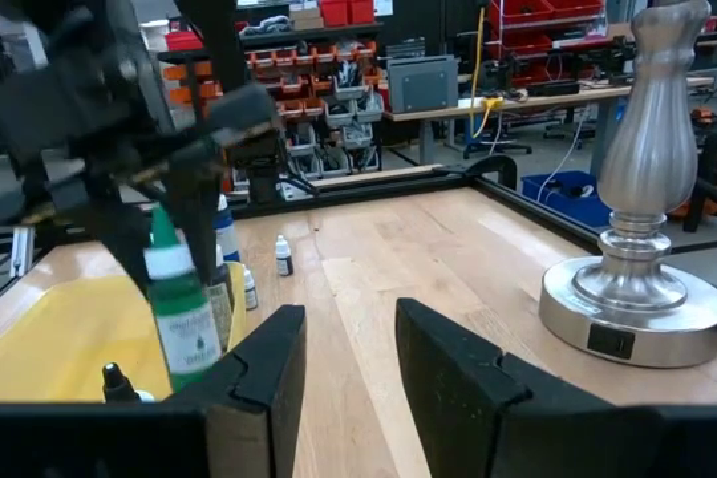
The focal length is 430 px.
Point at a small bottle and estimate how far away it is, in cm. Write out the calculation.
Location: (179, 300)
Endpoints: (150, 303), (204, 289)
Apparent size = √((204 - 150)² + (303 - 289)²) = 56 px
True size ≈ 3.1 cm
Distance = focal length · true size / apparent size = 430 · 3.1 / 56 = 23.8 cm
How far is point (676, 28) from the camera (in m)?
0.27
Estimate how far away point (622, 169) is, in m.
0.31
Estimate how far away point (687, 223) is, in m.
2.39
